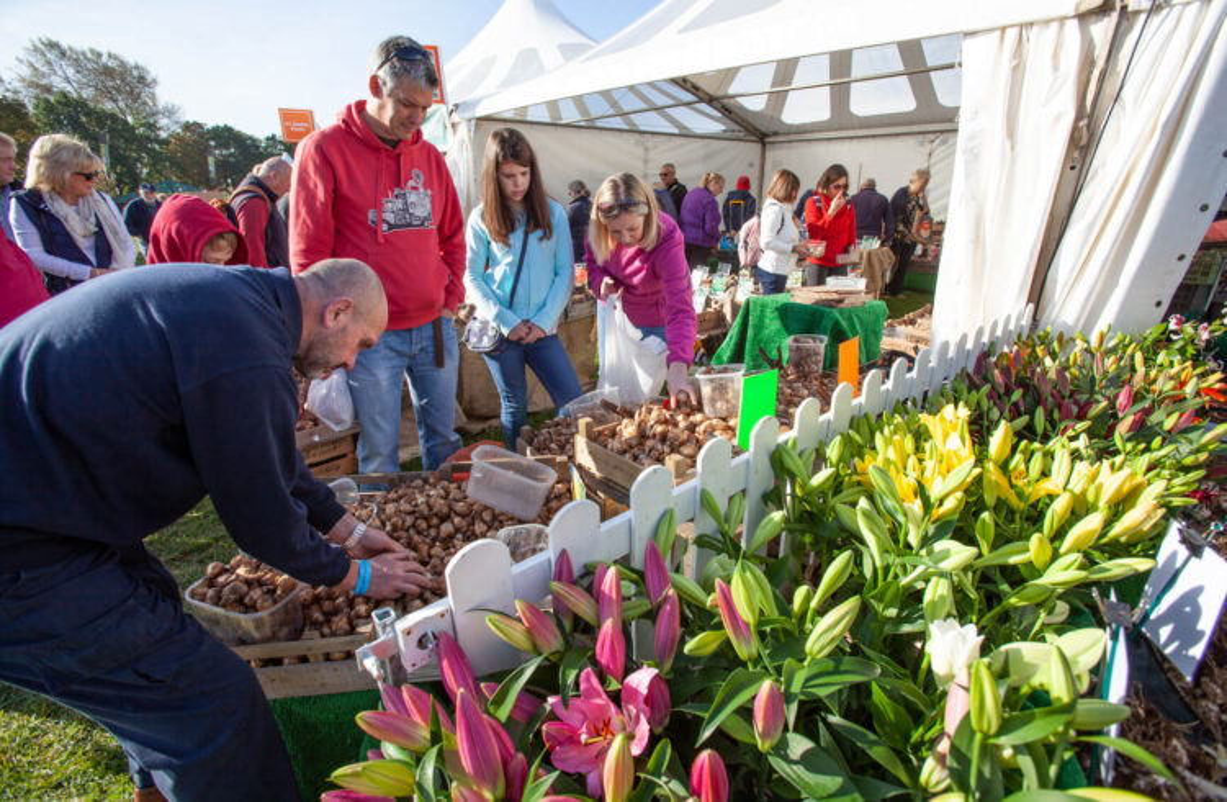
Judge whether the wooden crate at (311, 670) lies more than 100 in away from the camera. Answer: no
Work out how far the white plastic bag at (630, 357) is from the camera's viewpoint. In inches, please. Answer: 127.3 in from the camera.
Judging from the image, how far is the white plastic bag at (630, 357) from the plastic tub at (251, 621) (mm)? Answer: I get 1988 mm.
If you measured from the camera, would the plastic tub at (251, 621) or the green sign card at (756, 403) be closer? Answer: Closer: the plastic tub
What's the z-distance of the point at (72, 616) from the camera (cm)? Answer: Around 133.4 cm.
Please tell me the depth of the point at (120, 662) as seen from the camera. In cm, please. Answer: Maybe 138.2 cm.
